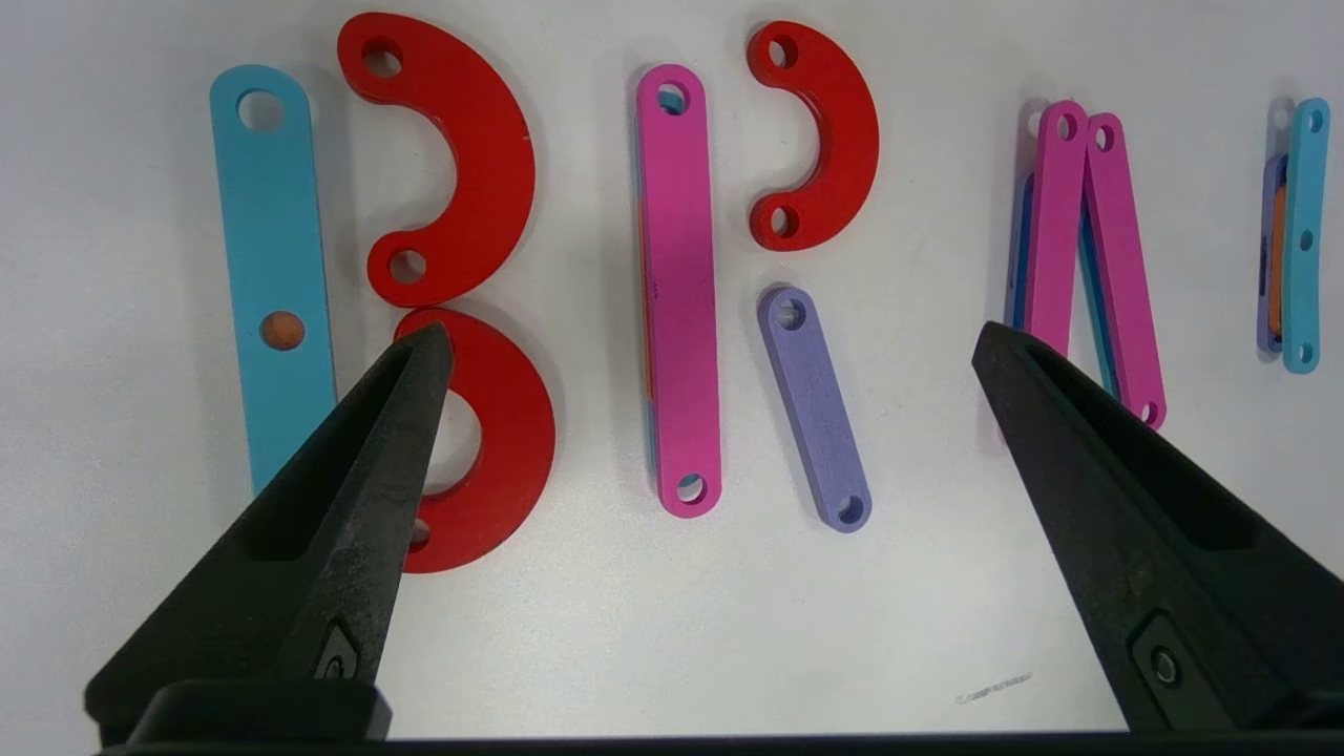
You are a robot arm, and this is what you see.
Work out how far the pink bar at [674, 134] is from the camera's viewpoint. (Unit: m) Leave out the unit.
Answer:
0.193
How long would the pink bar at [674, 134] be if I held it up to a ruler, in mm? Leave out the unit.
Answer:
132
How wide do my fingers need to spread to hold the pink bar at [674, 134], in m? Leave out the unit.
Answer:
0.021
